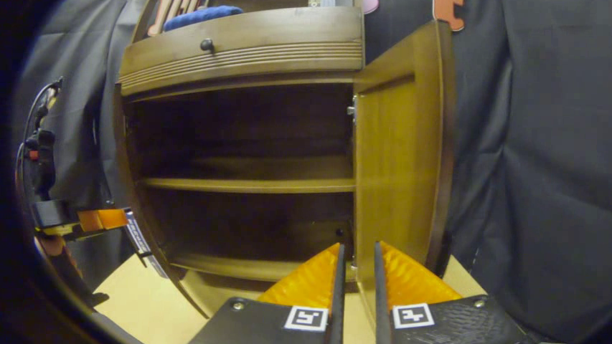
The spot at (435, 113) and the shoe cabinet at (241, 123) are 657 millimeters apart.
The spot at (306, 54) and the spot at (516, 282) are 1264 millimeters apart.
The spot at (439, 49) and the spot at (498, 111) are 939 millimeters apart.
